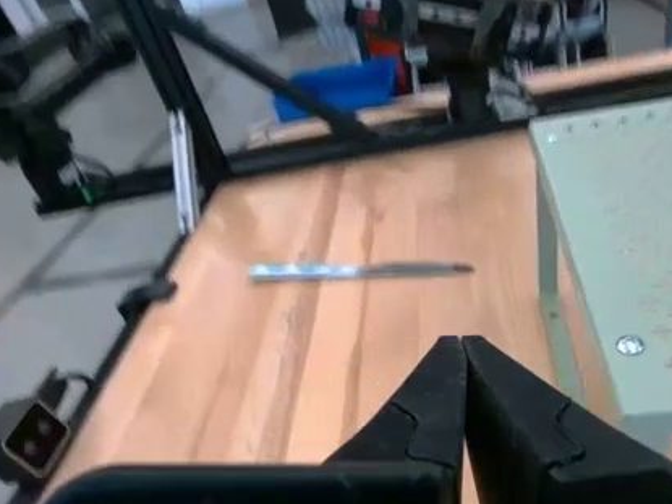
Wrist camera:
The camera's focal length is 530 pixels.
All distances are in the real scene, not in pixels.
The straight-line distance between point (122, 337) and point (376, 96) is 194.7 cm.
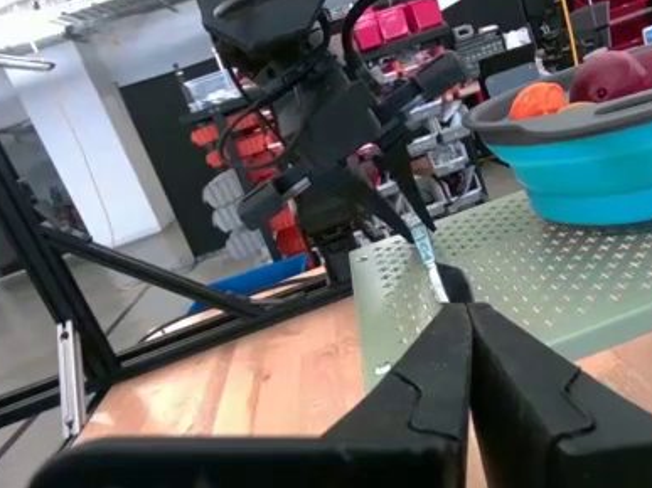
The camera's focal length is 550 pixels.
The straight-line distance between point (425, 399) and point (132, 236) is 568.3 cm.
